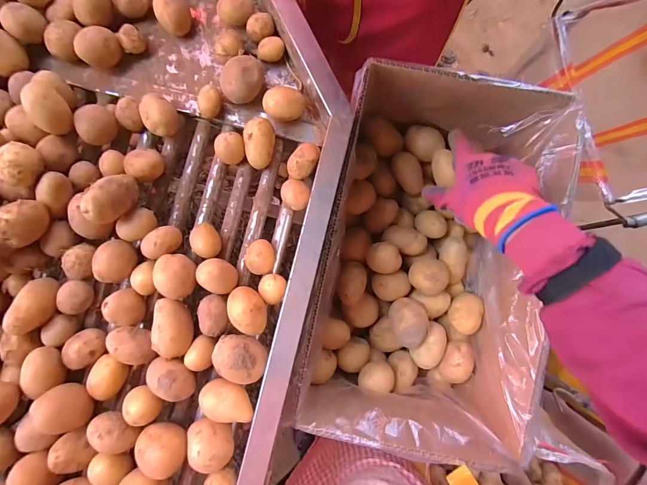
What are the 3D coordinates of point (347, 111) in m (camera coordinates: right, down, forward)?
(0.026, -0.139, 0.360)

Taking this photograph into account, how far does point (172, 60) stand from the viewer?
412 mm

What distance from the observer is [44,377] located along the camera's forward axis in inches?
13.45

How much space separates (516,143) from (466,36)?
0.936 metres

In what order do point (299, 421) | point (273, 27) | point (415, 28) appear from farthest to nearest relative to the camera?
point (415, 28), point (273, 27), point (299, 421)

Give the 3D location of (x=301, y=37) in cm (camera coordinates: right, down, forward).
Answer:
(-2.4, -22.3, 36.8)

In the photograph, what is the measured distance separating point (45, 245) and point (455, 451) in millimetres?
490

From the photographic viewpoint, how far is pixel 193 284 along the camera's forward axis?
0.363 m

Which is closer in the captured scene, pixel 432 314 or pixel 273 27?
pixel 273 27

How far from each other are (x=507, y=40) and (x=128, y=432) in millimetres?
1456

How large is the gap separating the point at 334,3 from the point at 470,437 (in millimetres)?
528

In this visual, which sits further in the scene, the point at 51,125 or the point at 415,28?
the point at 415,28

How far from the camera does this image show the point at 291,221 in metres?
0.407

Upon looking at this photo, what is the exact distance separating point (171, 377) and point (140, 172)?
220 mm

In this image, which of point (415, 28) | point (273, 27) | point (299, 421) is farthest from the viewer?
point (415, 28)

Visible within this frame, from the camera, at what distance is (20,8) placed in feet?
1.246

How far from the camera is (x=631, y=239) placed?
5.114ft

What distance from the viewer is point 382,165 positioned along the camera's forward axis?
1.631ft

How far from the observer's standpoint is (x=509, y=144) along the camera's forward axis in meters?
0.469

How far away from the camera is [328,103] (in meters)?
0.358

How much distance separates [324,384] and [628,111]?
1.295 meters

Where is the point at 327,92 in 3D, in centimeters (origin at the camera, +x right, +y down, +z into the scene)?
(0.5, -15.8, 35.8)

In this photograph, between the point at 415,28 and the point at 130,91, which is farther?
the point at 415,28
